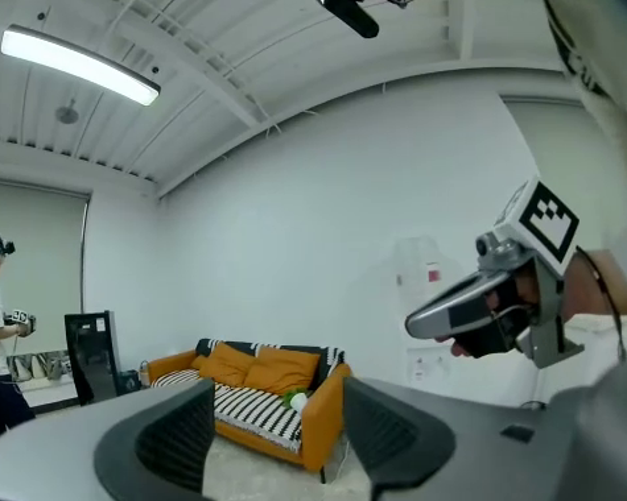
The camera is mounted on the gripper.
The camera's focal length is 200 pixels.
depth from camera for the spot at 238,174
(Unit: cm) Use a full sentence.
The distance from the camera to the spot at 238,174 is 212.0 centimeters.
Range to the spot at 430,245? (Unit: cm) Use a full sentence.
The camera sees the spot at 430,245 at a depth of 112.9 centimeters.
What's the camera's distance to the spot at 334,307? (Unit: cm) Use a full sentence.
Measured from the camera, the spot at 334,307 is 150.9 centimeters away.
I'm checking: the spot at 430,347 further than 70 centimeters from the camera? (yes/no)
yes
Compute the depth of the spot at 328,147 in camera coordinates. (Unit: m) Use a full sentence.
Measured from the camera, the spot at 328,147 is 1.749 meters away.
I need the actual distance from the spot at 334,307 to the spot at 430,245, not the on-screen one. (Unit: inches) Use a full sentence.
The distance separating the spot at 334,307 and the spot at 430,245 is roughly 31.8 inches.
